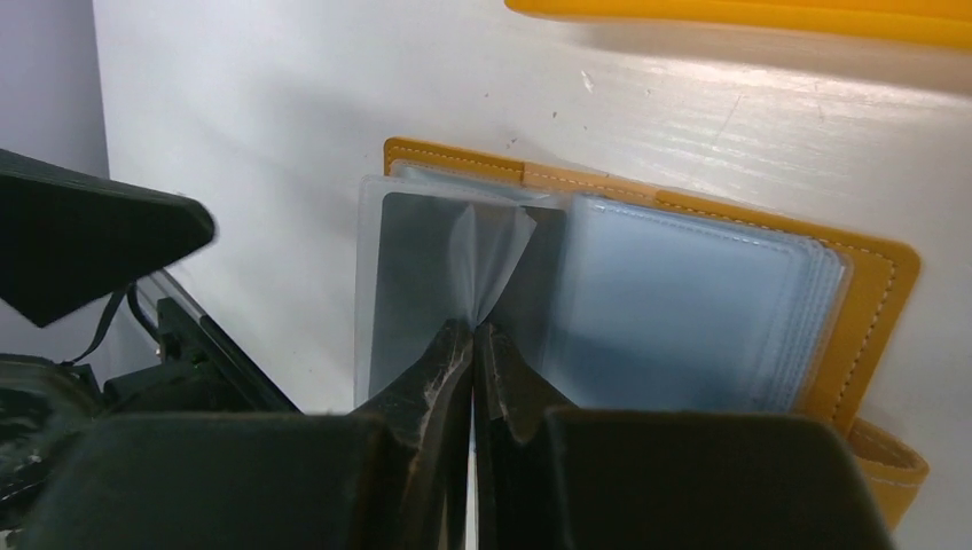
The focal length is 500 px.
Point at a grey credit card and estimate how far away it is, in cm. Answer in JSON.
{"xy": [418, 281], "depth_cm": 14.4}
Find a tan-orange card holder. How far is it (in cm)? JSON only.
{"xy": [877, 287], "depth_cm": 11.0}
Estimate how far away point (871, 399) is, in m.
0.116
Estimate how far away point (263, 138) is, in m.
0.272
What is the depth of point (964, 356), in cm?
10.4
